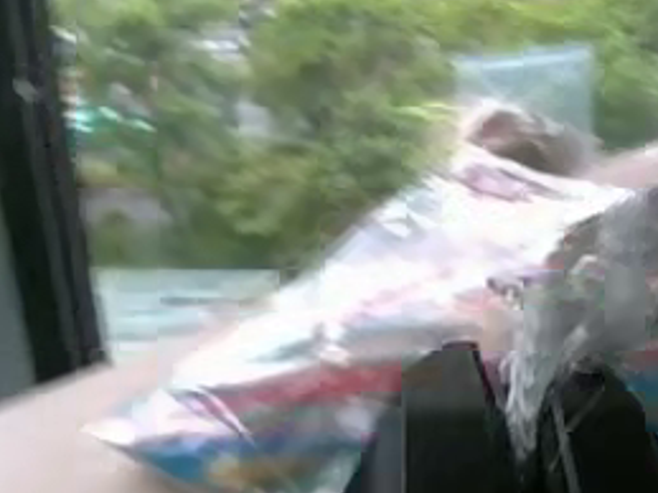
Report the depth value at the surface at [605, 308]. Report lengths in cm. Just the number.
9
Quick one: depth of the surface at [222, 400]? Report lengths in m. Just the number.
0.44
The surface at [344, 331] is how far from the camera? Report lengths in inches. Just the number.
18
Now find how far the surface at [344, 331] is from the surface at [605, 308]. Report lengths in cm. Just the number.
37
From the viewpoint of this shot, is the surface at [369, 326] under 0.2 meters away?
No
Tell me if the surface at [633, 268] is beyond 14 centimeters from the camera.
No
